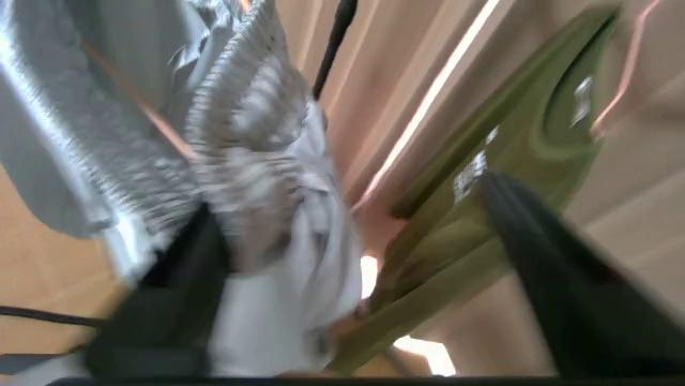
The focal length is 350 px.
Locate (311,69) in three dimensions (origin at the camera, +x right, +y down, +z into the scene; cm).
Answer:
(-8.1, -35.3, 99.4)

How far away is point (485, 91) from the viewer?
2.182 ft

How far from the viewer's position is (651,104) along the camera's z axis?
506 mm

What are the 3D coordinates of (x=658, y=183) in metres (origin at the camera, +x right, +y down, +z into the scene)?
(0.512, -0.016, 0.558)

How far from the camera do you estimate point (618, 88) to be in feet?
1.71

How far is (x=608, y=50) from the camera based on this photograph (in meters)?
0.51

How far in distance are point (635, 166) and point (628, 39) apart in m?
0.20

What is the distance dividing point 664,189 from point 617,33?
259 mm

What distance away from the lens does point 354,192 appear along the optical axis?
1097 millimetres

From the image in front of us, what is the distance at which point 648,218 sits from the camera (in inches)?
23.18

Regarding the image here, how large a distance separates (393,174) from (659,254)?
0.56 meters

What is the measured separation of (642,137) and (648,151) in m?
0.03

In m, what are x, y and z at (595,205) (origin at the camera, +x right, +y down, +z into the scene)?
(0.469, 0.021, 0.639)

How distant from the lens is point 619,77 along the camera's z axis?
51.6cm

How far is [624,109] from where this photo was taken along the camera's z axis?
1.742 ft

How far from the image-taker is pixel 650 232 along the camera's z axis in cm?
59.6
